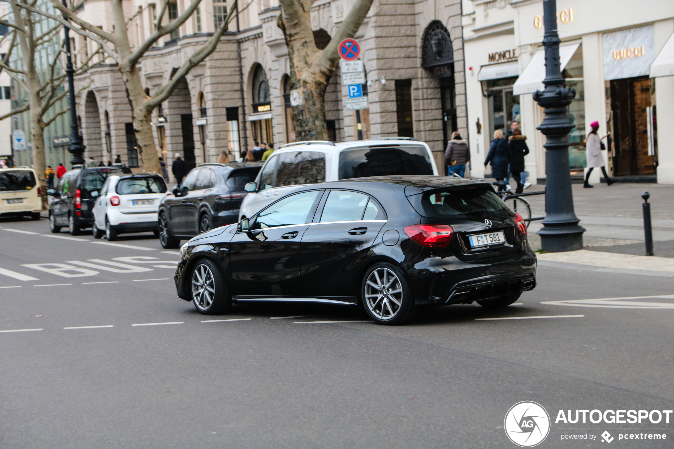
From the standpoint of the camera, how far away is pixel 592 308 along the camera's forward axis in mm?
8641

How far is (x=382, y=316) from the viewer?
319 inches

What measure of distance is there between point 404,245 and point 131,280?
603 centimetres

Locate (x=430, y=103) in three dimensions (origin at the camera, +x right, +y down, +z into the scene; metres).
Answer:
(3.26, -4.20, 31.64)

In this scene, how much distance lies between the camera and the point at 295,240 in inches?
341

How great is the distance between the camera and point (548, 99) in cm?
1334

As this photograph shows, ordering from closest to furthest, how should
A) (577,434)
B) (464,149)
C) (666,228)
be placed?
(577,434) → (666,228) → (464,149)

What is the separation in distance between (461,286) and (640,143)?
17.5m

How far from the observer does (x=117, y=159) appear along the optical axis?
47531 mm

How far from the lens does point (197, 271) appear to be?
9562 mm

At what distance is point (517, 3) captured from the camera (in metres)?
26.2

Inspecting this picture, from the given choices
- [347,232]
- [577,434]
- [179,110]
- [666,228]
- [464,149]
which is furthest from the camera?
[179,110]

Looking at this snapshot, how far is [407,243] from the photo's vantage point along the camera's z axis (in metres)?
7.76

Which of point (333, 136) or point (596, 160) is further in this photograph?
point (333, 136)

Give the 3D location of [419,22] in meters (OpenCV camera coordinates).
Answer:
(2.81, -6.86, 30.88)

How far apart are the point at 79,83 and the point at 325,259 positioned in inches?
2361

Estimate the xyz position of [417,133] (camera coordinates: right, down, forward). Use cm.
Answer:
(281, -315, 3158)

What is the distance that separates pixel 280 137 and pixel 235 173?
22007mm

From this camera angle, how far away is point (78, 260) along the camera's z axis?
16.2 meters

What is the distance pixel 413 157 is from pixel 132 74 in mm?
20467

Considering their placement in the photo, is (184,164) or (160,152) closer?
(184,164)

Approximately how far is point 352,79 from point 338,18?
15837 millimetres
